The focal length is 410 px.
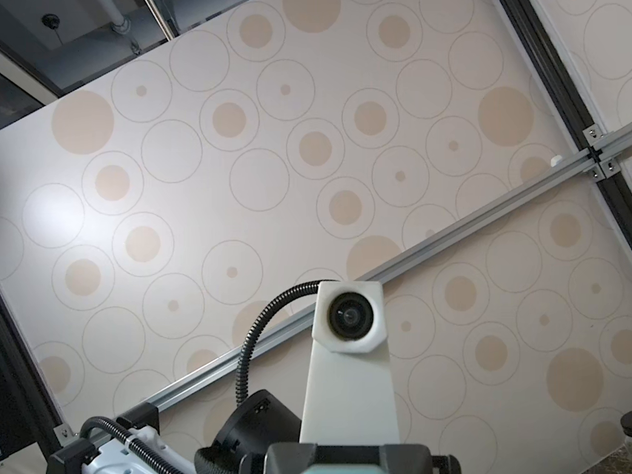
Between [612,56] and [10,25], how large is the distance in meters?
2.789

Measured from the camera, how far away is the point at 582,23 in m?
0.659

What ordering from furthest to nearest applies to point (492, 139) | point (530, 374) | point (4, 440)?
point (4, 440)
point (492, 139)
point (530, 374)

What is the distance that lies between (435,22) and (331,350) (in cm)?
78.5

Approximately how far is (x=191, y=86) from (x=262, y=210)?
0.238m

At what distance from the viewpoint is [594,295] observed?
693 millimetres

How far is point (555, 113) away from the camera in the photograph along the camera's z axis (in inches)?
29.23

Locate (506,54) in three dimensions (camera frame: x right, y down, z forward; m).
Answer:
(0.355, -0.313, 0.760)

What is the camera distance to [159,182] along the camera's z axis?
73.2 cm

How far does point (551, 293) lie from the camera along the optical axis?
69.5cm

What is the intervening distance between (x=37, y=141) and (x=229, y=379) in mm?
498

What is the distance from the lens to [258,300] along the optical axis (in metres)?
0.703

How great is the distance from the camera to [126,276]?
71.0 centimetres

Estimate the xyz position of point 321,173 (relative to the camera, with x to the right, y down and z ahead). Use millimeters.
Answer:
(13, -102, 734)

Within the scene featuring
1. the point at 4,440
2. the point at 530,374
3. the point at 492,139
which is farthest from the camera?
the point at 4,440

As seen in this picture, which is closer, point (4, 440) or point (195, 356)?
point (195, 356)

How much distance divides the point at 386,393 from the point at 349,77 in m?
0.708

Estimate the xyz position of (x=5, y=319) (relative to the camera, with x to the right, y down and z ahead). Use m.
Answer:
(-0.502, 0.128, 0.694)

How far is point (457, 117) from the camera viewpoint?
746mm

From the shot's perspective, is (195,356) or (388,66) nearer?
(195,356)

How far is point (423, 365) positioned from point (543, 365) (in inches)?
8.50

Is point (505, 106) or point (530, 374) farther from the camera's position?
point (505, 106)

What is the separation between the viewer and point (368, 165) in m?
0.736
